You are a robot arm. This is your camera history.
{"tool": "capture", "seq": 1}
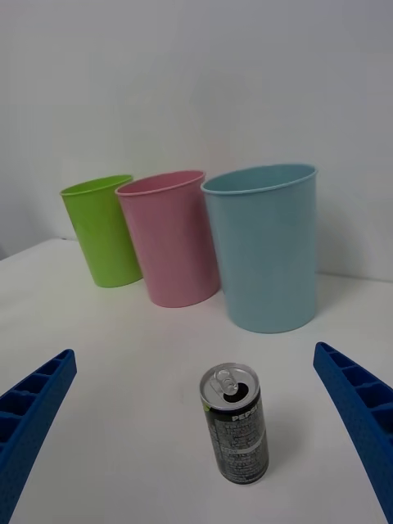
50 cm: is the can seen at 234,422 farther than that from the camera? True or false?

false

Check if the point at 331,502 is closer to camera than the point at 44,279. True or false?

true

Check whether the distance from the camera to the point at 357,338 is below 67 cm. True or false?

true

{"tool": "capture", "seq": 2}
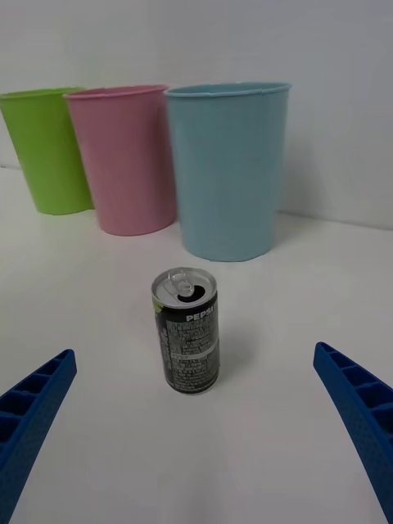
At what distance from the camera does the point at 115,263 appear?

about 48.2 cm

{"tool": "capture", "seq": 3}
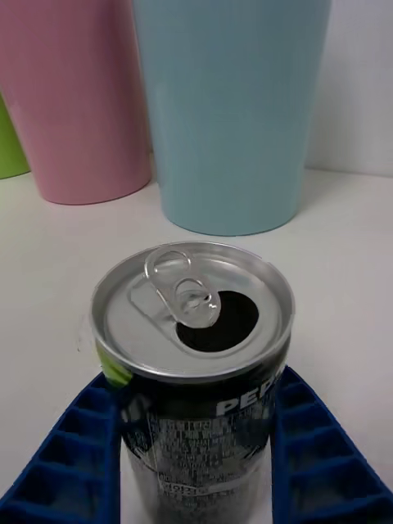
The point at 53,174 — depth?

about 35.8 cm

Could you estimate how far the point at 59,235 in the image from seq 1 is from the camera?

about 112.5 cm

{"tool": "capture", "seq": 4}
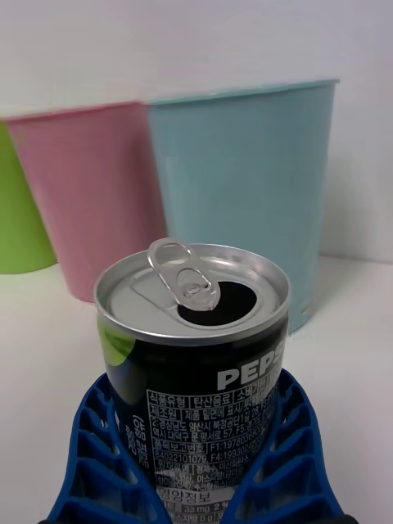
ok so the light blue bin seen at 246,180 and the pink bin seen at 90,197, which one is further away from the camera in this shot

the pink bin

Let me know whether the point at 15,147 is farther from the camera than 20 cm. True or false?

true

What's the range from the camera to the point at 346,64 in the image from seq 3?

about 35.6 cm

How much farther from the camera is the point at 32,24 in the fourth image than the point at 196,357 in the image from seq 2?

21.2 cm

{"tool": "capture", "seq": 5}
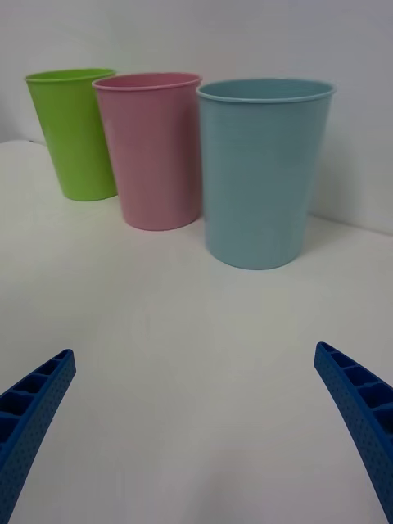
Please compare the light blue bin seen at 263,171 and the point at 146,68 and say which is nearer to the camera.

the light blue bin seen at 263,171

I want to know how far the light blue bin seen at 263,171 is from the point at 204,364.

about 22.4 cm

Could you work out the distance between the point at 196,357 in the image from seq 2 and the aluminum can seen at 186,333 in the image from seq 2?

about 2.9 cm

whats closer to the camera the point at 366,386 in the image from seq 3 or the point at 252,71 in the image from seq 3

the point at 366,386 in the image from seq 3

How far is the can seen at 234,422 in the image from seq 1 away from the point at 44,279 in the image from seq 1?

about 72.8 cm

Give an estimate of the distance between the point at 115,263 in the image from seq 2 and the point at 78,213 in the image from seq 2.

about 23.8 cm

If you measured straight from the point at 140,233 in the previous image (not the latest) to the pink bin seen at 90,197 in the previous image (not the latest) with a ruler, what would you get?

about 7.2 cm

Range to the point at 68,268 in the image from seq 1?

about 88.3 cm

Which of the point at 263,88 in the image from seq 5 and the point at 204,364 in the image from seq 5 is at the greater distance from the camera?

the point at 263,88 in the image from seq 5

